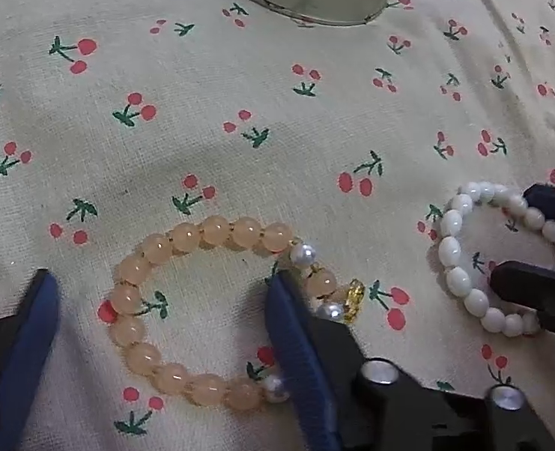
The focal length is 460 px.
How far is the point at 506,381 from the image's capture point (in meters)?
0.137

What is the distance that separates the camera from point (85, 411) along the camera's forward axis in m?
0.090

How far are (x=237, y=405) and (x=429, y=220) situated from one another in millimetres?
89

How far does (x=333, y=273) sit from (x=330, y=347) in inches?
1.59

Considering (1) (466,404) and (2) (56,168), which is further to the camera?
(2) (56,168)

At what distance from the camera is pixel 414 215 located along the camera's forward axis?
0.493 ft

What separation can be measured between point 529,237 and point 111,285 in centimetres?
15.4

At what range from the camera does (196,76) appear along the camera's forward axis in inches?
5.33

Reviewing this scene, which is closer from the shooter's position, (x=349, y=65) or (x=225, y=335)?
(x=225, y=335)

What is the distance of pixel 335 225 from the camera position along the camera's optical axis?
5.40 inches

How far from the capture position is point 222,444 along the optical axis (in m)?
0.096

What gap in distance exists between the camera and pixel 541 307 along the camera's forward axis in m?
0.138

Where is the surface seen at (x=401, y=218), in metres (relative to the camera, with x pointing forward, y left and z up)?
(0.147, -0.041, 0.001)

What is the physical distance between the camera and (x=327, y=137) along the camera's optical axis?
0.471 feet

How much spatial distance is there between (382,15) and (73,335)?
0.175 meters

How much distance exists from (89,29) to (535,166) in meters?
0.187

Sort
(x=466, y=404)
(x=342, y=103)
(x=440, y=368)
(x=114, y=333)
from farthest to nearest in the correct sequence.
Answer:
(x=342, y=103) > (x=440, y=368) > (x=114, y=333) > (x=466, y=404)

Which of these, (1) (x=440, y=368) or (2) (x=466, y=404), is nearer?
(2) (x=466, y=404)

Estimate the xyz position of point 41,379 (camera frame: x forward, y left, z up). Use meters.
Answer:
(0.090, 0.050, -0.036)

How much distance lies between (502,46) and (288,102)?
0.452 ft

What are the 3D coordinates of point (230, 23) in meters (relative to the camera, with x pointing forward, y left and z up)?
(0.152, 0.014, 0.071)

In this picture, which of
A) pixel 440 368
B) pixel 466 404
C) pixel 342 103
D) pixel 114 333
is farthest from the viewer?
pixel 342 103

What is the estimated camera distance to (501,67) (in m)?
0.197
